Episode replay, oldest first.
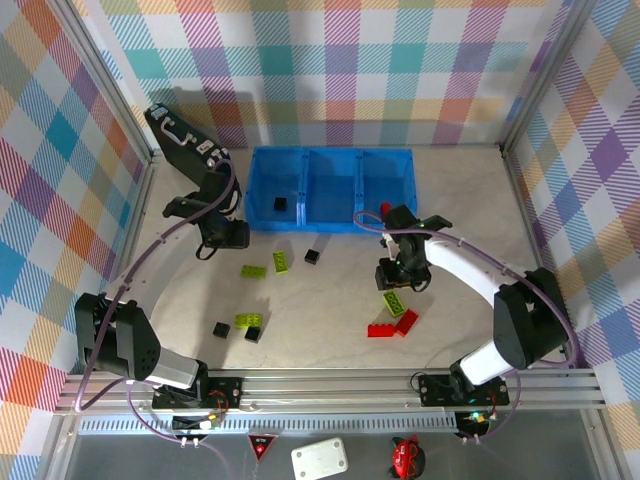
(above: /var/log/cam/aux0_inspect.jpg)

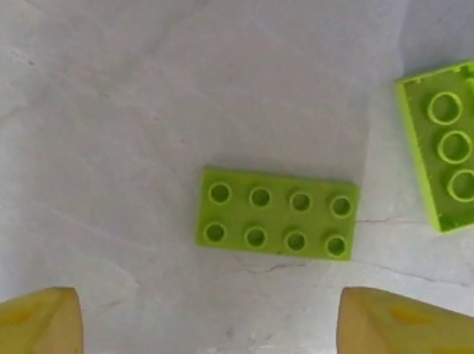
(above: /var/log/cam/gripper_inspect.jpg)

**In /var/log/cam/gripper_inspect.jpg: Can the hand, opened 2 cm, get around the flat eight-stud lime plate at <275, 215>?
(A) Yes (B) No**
(B) No

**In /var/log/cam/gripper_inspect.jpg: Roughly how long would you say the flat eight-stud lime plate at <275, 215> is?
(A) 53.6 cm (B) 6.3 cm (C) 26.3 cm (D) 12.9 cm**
(B) 6.3 cm

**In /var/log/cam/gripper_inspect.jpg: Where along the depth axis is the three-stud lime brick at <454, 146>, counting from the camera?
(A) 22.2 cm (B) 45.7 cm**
(A) 22.2 cm

